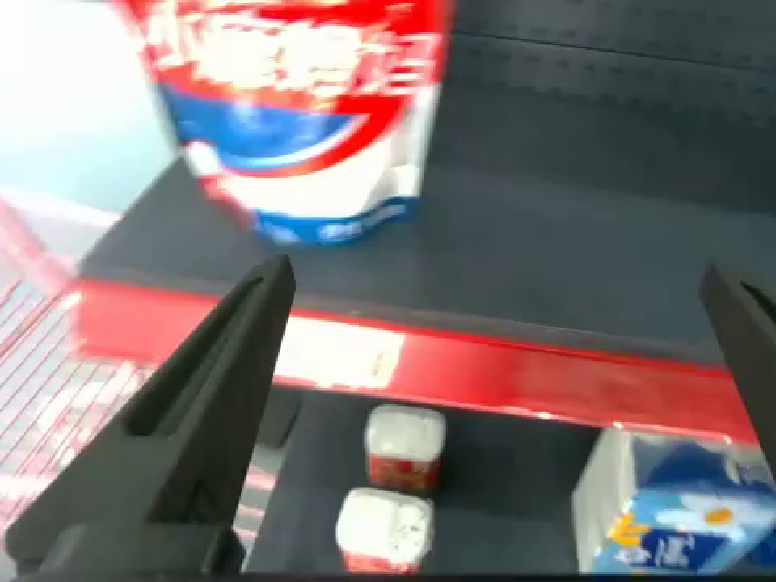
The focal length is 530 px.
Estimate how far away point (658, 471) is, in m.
0.462
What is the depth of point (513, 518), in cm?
65.2
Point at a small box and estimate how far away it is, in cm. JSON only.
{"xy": [385, 522], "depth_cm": 55.2}
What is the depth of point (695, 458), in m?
0.453
